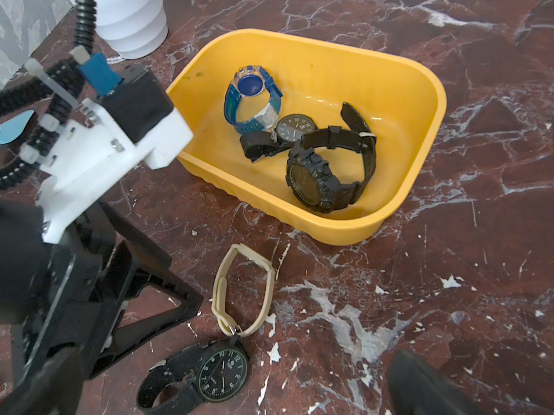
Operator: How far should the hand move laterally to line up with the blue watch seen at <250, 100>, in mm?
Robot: 19mm to the right
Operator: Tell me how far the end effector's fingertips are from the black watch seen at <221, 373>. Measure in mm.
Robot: approximately 154mm
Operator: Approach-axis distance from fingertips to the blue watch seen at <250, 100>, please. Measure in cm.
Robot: approximately 31.9cm
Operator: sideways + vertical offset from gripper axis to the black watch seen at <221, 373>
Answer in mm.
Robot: 9mm to the left, 129mm down
